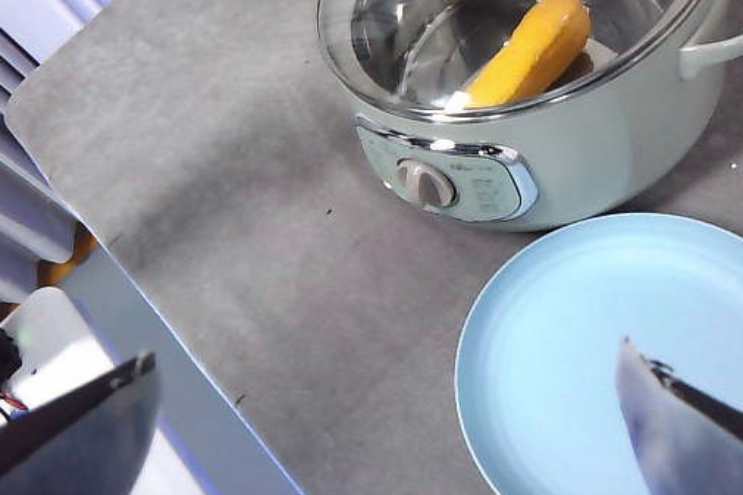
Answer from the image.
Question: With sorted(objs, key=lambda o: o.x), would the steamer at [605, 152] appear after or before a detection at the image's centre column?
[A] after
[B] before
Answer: A

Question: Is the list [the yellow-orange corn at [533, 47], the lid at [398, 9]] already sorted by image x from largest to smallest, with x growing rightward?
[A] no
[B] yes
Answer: B

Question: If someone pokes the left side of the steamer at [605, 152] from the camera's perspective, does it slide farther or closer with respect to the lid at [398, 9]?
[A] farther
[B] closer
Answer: A

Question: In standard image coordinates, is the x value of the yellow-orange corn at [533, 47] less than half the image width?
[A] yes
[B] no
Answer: B

